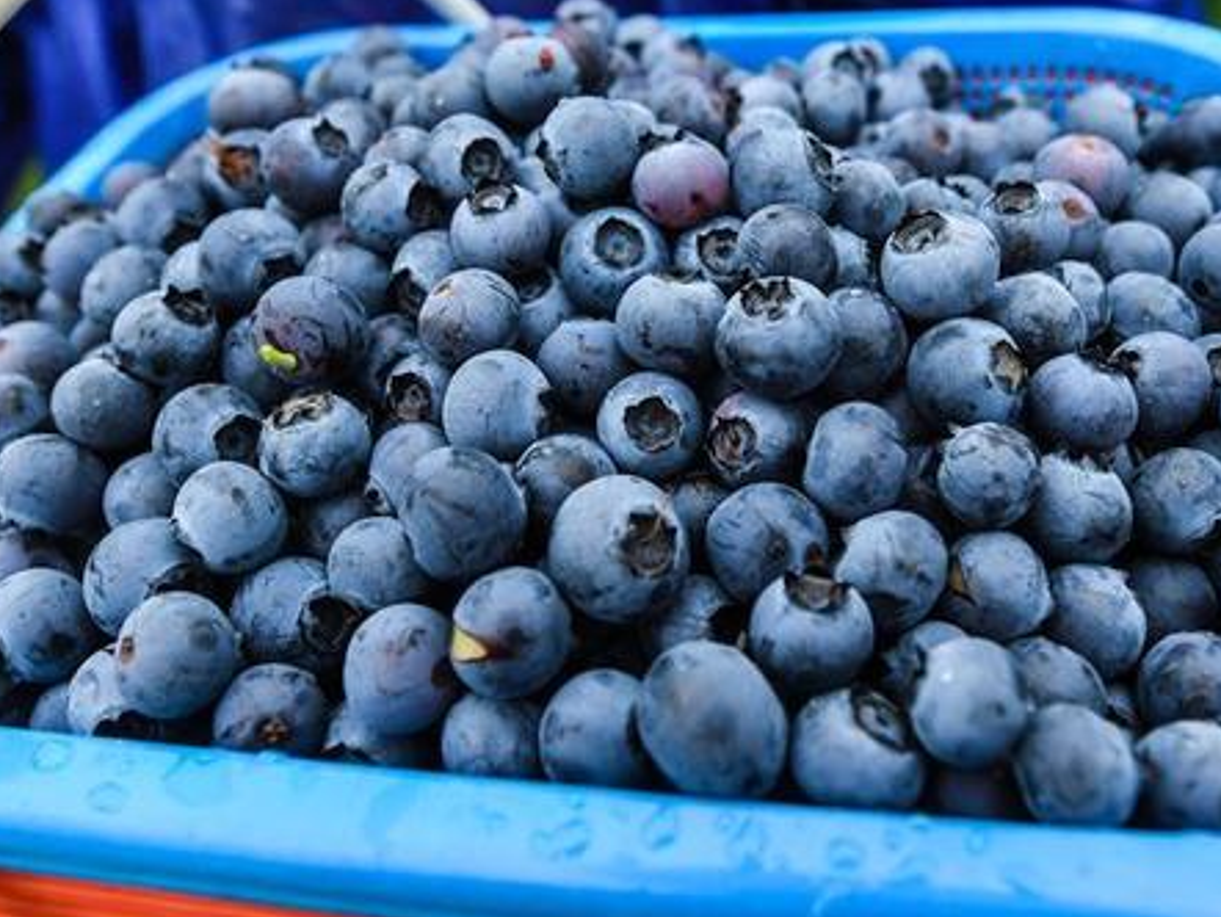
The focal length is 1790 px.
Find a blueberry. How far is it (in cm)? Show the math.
Location: (711, 722)
Edges: (658, 658), (769, 791)
Apparent span = √((769 − 658)² + (791 − 658)²) = 173 px
True span ≈ 1.7 cm
Depth = focal length × true span / apparent span = 1790 × 1.7 / 173 = 17.6 cm
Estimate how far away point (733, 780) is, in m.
0.176
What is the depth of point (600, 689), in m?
0.188
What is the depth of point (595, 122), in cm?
23.5
